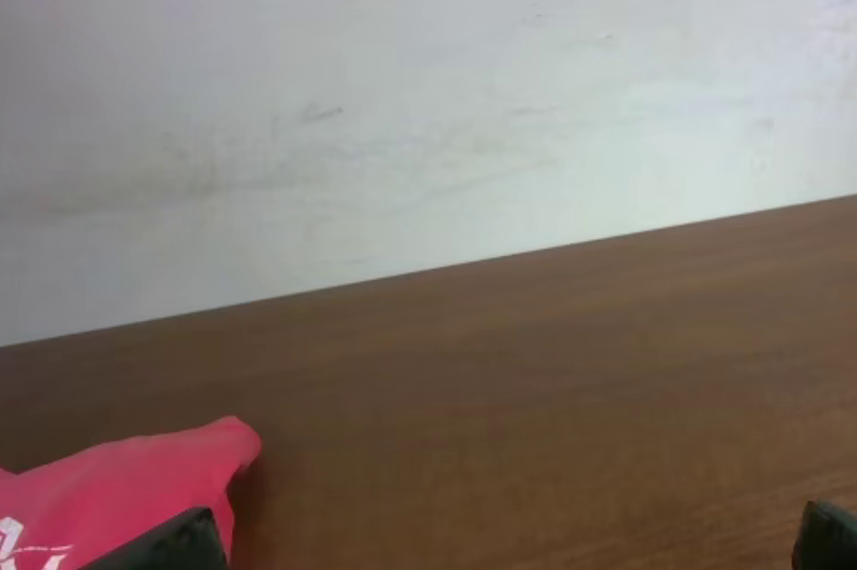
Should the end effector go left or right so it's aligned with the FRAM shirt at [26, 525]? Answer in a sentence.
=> Horizontally, the FRAM shirt at [26, 525] is offset from the gripper to the left.
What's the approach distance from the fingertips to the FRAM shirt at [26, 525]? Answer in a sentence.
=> Counting only the direction the gripper points, the FRAM shirt at [26, 525] is ahead of the jaw tips by 14.7 cm.
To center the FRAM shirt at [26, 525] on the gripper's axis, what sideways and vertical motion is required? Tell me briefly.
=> Move the gripper 24.3 cm left and 14.4 cm down.
